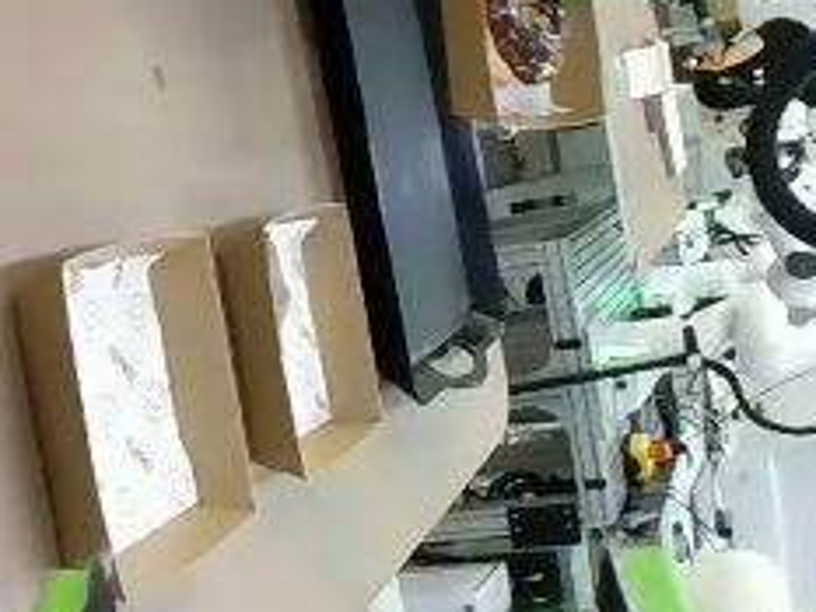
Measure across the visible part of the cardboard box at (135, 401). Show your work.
True size: about 15.1 cm
Edges: (108, 250), (166, 573)
Apparent size = sqrt((166 - 108)^2 + (573 - 250)^2) = 328 px
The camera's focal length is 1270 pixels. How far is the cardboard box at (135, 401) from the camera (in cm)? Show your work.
Distance from the camera = focal length * true size / apparent size = 1270 * 15.1 / 328 = 58.5 cm
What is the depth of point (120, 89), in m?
0.616
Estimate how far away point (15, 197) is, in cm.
51.8
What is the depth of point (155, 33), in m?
0.656
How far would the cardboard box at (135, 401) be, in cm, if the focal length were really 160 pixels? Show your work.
Distance from the camera = focal length * true size / apparent size = 160 * 15.1 / 328 = 7.4 cm
